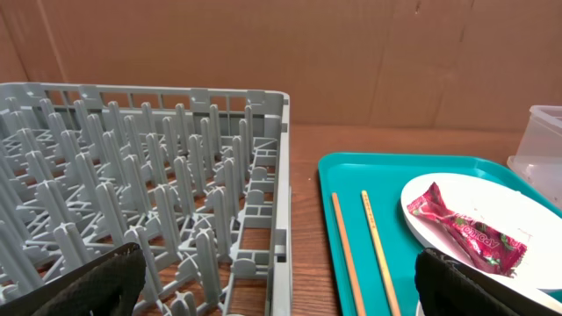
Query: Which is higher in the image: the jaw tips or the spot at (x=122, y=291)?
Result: In the image, the jaw tips appear higher than the spot at (x=122, y=291).
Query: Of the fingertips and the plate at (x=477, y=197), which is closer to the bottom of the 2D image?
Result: The fingertips are closer to the bottom edge than the plate at (x=477, y=197).
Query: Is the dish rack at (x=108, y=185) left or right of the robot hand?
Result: Going by the photo, left.
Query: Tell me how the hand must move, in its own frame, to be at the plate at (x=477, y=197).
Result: The TCP reaches the plate at (x=477, y=197) after a tool-frame translation of 26.8 cm right, 14.7 cm down and 25.5 cm forward.
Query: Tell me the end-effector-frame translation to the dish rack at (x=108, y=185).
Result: You'd move 15.2 cm left, 5.9 cm down and 14.2 cm forward.
